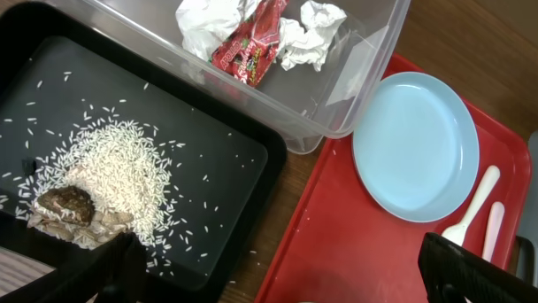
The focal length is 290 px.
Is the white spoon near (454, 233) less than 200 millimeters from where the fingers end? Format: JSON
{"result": false}
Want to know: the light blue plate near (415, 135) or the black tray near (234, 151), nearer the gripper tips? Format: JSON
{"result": "black tray"}
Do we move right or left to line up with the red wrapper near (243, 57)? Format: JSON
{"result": "left"}
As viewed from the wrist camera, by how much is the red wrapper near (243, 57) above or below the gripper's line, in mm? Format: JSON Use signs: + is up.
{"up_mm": 24}
